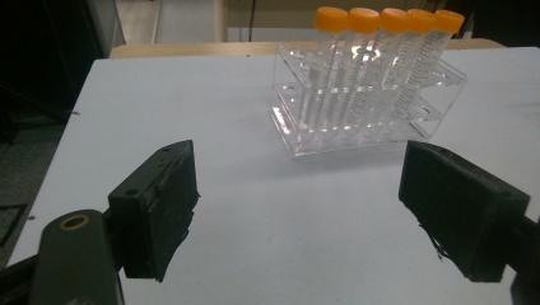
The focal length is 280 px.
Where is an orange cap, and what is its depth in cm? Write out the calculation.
Pixel: (330, 17)
Edges: (317, 16), (344, 22)
Size in pixels = √((344 − 317)² + (22 − 16)²) = 28 px
Physical size ≈ 1.8 cm
Distance = focal length × physical size / size in pixels = 280 × 1.8 / 28 = 18.0 cm
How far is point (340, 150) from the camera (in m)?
0.265
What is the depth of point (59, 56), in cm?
105.3
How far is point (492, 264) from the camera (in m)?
0.067
